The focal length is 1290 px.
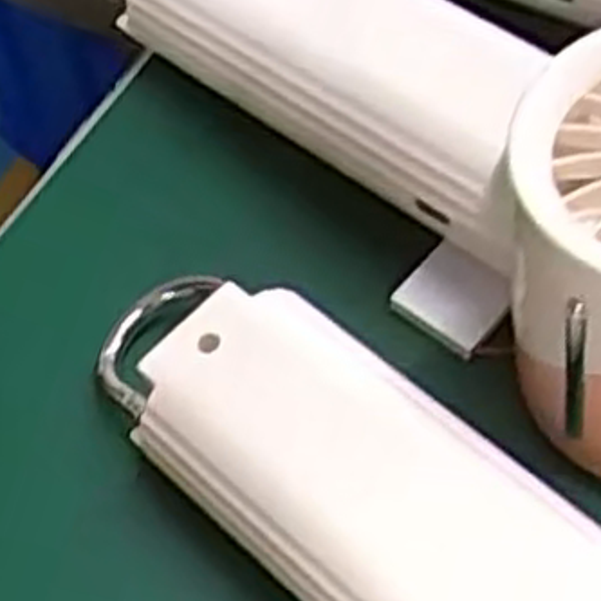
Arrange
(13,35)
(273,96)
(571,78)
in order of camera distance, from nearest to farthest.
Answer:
(571,78) < (273,96) < (13,35)

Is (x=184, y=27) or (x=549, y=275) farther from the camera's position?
(x=184, y=27)

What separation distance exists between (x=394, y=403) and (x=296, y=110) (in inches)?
2.77

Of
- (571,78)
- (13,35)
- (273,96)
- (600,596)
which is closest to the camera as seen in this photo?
(600,596)

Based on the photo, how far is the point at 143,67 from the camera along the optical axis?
304 mm

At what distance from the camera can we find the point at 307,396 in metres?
0.22

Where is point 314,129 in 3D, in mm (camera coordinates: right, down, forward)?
(3, -34, 258)

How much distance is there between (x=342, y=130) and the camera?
252mm

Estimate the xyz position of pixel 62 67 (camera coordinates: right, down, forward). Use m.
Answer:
(-0.179, -0.174, 0.996)

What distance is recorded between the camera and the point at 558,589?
0.20 m

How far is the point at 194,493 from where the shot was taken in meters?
0.23

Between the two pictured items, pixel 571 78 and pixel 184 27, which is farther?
pixel 184 27

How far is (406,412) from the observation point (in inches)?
8.56

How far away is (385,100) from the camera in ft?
0.81

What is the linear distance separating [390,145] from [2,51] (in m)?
0.87

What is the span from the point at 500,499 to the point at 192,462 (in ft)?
0.18

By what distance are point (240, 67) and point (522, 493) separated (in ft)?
0.37

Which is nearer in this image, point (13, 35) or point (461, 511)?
point (461, 511)

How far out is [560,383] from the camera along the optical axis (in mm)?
225

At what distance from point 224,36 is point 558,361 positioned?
0.10m

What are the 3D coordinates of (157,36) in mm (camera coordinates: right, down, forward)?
(-31, -57, 287)

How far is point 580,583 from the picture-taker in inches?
7.70
